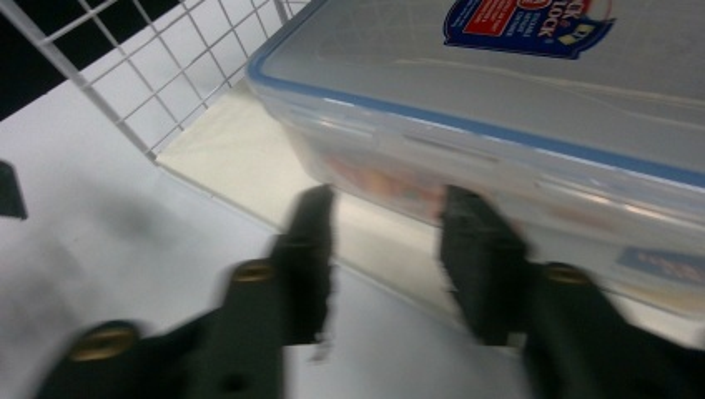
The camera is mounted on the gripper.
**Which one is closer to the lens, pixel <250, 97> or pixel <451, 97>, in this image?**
pixel <451, 97>

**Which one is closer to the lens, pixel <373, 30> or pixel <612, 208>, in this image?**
pixel <612, 208>

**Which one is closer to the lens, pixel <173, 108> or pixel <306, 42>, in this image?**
pixel <306, 42>

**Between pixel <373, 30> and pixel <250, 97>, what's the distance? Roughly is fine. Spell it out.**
fourteen centimetres

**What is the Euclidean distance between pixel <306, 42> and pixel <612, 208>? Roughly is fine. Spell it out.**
thirteen centimetres

